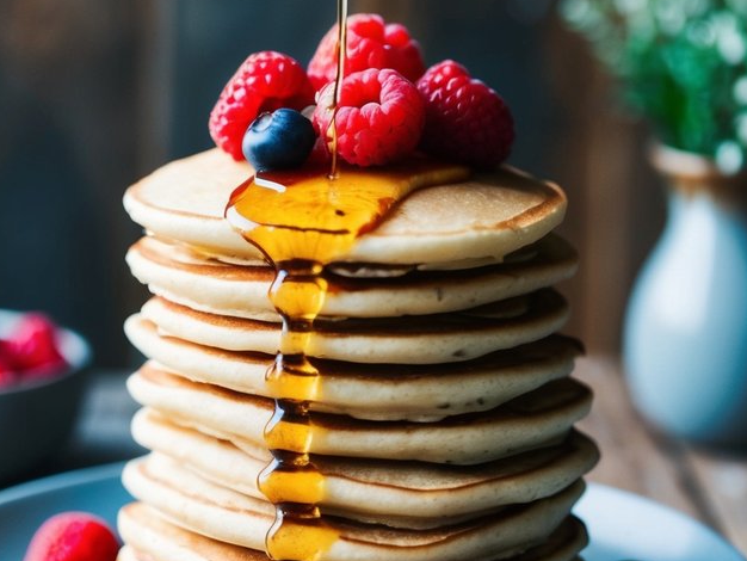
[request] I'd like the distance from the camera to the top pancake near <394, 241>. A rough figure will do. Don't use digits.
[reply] sixty-three centimetres
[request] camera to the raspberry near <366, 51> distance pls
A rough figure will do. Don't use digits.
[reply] sixty-eight centimetres
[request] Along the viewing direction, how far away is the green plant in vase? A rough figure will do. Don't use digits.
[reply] ninety-three centimetres
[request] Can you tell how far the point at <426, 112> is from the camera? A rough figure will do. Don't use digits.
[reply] sixty-eight centimetres
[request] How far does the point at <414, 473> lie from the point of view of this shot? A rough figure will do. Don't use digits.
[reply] sixty-four centimetres
